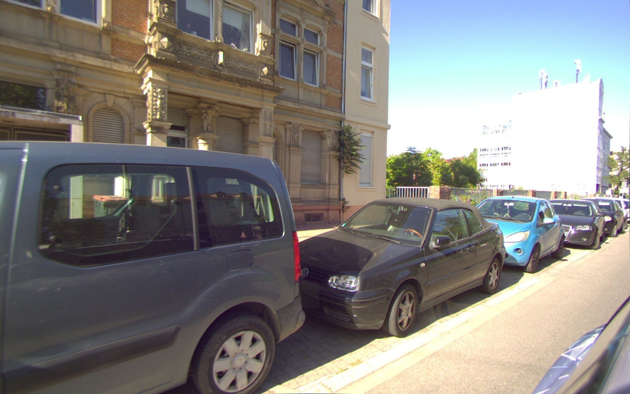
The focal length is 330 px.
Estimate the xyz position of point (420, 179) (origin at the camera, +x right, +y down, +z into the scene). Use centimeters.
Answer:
(1240, -151, 3673)

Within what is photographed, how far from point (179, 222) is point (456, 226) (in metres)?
3.76

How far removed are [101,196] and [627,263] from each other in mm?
10196

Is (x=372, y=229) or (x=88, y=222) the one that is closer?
(x=88, y=222)

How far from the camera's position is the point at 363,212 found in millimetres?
4830

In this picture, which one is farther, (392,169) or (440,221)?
(392,169)

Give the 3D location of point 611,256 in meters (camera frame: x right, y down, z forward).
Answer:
(7.61, 1.53, 8.23)

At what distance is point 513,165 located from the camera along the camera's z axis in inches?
2980

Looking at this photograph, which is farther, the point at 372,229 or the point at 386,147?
the point at 386,147

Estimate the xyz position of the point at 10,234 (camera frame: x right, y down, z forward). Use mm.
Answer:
(-1442, 192, 1563)

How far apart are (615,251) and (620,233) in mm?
5422

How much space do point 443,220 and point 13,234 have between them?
4129mm

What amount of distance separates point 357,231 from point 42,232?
3444 mm

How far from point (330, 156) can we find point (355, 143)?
4.00 ft

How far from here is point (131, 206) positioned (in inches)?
77.0

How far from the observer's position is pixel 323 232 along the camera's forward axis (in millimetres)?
4729

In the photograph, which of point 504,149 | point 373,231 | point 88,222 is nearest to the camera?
point 88,222

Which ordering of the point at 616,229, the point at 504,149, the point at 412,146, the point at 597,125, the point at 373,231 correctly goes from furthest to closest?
1. the point at 504,149
2. the point at 597,125
3. the point at 412,146
4. the point at 616,229
5. the point at 373,231

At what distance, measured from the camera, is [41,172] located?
1.70m

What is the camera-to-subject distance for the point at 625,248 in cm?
958

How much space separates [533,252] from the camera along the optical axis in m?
6.44

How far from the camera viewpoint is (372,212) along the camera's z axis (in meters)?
4.74

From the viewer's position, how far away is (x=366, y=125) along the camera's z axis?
14.3 meters
